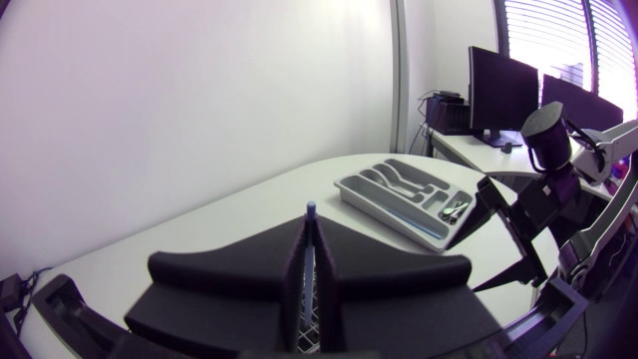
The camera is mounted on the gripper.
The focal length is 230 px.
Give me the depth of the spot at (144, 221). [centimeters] 54.2 centimetres.
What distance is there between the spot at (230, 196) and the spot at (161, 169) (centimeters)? 24.7 centimetres.
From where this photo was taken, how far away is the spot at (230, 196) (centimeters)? 71.2 centimetres.
